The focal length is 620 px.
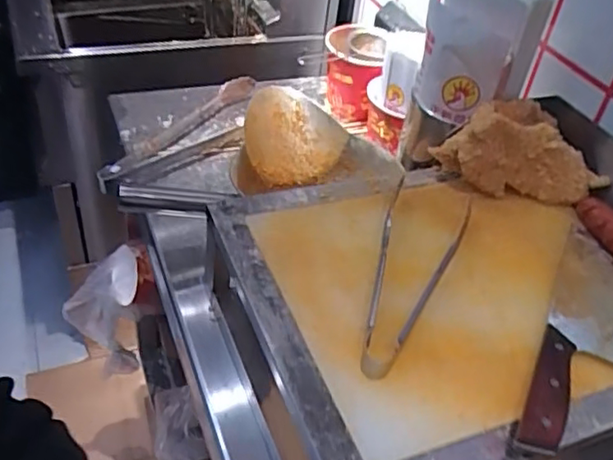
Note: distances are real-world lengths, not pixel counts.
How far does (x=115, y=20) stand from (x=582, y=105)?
1.180 metres

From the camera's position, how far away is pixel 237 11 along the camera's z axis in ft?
4.412

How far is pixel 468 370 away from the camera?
0.498 m

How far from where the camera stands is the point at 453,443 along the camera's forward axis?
1.462 feet

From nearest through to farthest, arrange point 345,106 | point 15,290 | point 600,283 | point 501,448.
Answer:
point 501,448
point 600,283
point 345,106
point 15,290

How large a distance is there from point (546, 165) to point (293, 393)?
0.387m

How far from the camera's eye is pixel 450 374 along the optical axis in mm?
493

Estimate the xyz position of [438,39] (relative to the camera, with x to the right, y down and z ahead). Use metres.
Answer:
(0.142, -0.205, 0.664)

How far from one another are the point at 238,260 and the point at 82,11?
46.67 inches

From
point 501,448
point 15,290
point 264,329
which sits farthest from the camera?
point 15,290

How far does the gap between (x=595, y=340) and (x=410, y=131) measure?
0.356 meters

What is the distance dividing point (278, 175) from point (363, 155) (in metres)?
0.118

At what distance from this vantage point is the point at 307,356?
1.598 feet

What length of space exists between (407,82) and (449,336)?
17.17 inches

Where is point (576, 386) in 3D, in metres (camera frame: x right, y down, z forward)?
(0.216, 0.125, 0.494)

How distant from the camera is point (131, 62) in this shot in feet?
4.231

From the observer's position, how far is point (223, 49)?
123.4 centimetres

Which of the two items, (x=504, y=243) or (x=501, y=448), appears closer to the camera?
(x=501, y=448)

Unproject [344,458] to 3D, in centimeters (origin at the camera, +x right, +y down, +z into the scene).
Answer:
(2.6, 15.8, 42.6)

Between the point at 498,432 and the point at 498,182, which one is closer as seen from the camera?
the point at 498,432

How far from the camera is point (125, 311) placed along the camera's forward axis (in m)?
1.090

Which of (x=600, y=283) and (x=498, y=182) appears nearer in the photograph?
(x=600, y=283)

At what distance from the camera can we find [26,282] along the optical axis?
167.5cm
